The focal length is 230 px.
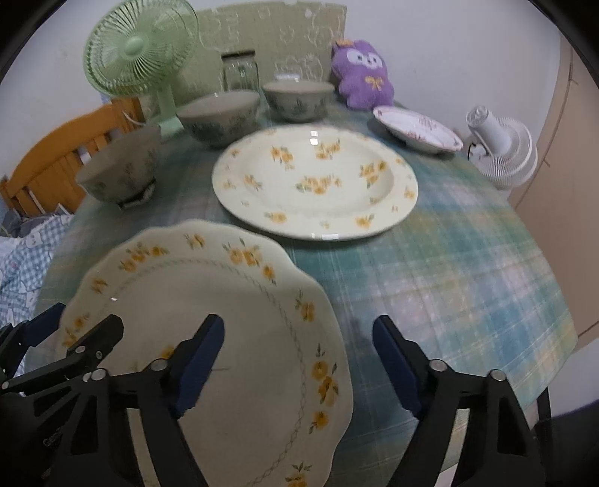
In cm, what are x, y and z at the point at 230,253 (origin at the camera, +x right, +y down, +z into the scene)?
(-4.6, -0.2, 15.4)

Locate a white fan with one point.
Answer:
(505, 149)

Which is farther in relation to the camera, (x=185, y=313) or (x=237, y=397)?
(x=185, y=313)

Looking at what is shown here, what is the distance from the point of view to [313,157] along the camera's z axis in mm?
261

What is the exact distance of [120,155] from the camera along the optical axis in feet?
0.722

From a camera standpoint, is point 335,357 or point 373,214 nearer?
point 335,357

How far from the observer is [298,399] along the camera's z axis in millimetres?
107

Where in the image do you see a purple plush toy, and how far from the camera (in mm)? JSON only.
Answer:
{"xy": [362, 75], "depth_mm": 370}

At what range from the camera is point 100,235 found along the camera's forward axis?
7.92 inches

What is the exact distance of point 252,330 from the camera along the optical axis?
0.137 meters

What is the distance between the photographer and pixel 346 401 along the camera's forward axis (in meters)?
0.092

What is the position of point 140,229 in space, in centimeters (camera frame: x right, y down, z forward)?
(-16.9, -2.9, 20.5)

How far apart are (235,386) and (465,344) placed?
169mm

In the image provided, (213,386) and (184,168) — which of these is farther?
(184,168)

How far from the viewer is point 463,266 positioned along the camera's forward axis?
7.06 inches

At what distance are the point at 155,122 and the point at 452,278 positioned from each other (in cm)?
58.0

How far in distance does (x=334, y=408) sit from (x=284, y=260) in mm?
89

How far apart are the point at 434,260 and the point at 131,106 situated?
71.0 cm

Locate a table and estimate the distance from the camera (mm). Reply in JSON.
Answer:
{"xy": [467, 270], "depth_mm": 176}

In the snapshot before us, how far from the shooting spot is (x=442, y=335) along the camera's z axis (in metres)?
0.142
